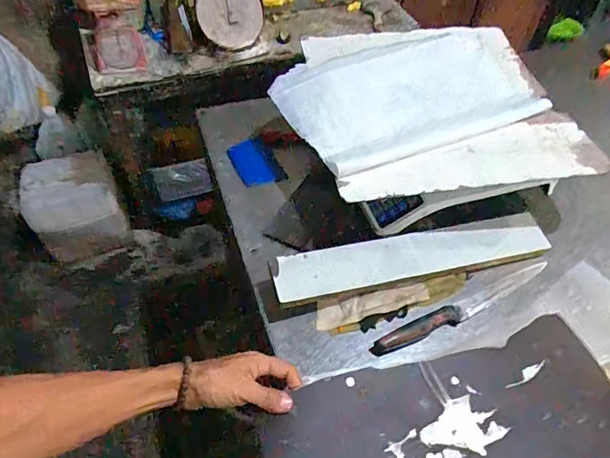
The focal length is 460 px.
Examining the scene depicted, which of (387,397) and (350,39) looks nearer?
(387,397)

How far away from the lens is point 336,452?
0.469m

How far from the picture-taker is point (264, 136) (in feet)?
2.567

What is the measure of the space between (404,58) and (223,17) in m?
0.529

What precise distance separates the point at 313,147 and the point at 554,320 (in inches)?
15.97

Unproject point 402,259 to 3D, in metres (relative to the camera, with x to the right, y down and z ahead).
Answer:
(0.142, 0.044, 0.665)

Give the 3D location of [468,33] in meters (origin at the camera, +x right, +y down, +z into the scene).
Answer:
(0.317, -0.381, 0.892)

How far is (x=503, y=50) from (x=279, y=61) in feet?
1.833

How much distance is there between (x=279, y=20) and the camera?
4.299 feet

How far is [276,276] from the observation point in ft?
2.066

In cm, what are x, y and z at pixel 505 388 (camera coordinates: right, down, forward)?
(22.7, 18.1, 52.1)

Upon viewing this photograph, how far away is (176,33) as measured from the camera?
117.4 centimetres

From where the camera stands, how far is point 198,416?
0.449 meters

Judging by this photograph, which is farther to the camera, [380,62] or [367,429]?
[380,62]

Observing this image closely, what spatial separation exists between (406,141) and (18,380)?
21.80 inches

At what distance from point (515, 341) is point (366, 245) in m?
0.231

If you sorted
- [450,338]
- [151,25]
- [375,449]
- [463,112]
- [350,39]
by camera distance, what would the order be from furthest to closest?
[151,25], [350,39], [463,112], [450,338], [375,449]

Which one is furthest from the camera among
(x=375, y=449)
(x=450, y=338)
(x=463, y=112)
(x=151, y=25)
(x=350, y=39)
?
(x=151, y=25)

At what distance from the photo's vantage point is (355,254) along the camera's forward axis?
2.175 feet

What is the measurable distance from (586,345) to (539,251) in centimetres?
18.8

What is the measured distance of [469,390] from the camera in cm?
51.7

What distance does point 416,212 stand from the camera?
680mm

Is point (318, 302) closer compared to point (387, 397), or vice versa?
point (387, 397)
